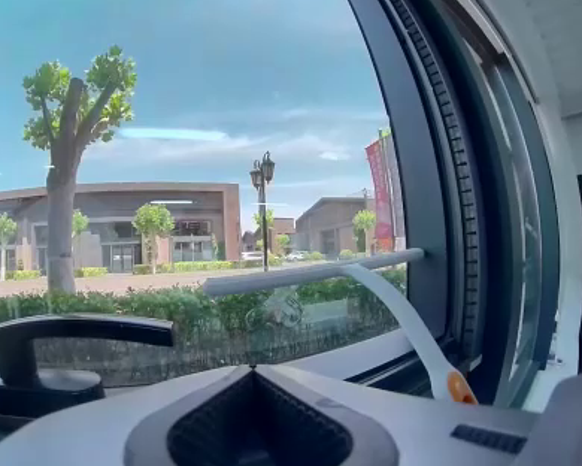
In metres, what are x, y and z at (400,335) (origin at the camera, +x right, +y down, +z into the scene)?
(0.129, 0.113, 0.236)

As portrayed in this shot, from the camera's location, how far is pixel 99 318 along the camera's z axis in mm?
94

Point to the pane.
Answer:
(49,356)

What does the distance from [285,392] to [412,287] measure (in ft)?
0.818

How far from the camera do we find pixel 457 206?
23.1cm

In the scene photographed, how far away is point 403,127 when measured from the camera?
27.8 cm

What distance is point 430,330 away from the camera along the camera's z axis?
0.784 feet

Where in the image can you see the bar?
(311, 272)

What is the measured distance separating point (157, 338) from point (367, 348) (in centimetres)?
19.3

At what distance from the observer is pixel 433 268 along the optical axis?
0.816ft

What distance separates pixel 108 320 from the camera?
0.096 meters

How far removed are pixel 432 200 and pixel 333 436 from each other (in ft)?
0.881

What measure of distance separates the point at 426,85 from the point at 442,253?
20.4 cm

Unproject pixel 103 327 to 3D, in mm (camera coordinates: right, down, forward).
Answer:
(-104, 52, 93)

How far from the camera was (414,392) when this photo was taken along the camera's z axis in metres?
0.159

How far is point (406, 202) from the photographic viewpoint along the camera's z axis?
0.281 metres
